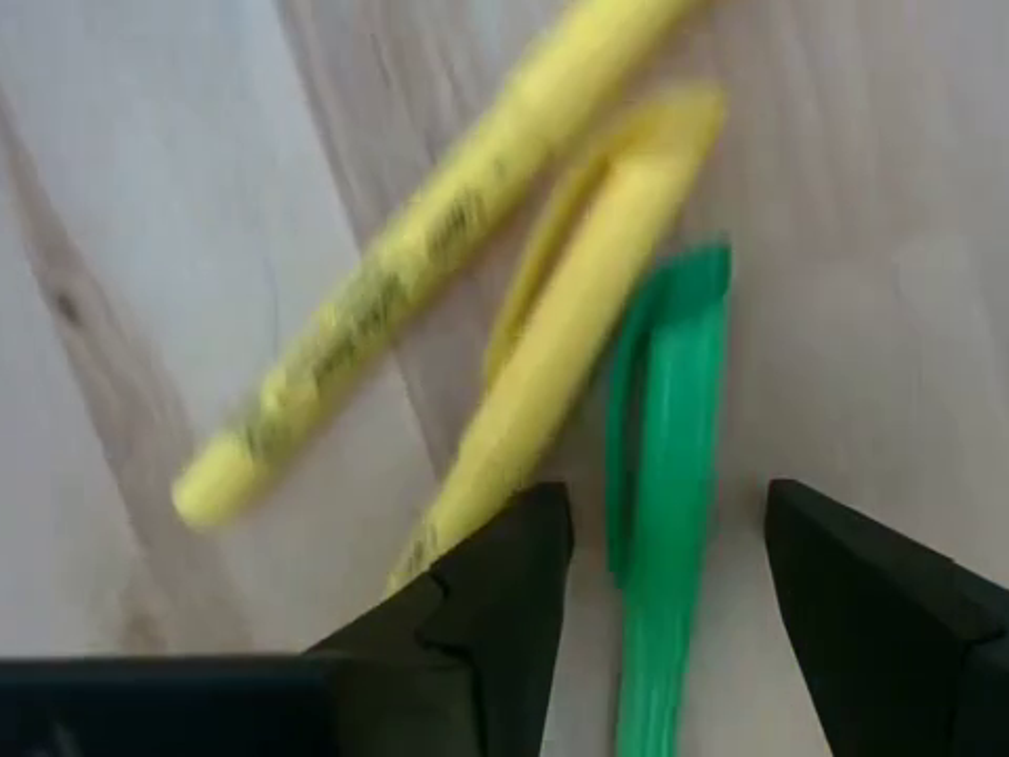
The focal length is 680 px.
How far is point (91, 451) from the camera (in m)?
0.102
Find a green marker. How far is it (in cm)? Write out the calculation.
Position in the image: (665, 495)
Edge pixels: (606, 493), (713, 501)
Apparent size = √((713 - 606)² + (501 - 493)²) = 107 px
Actual size ≈ 1.6 cm
Distance = focal length × actual size / apparent size = 680 × 1.6 / 107 = 10.2 cm
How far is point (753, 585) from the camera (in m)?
0.108
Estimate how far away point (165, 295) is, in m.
0.101
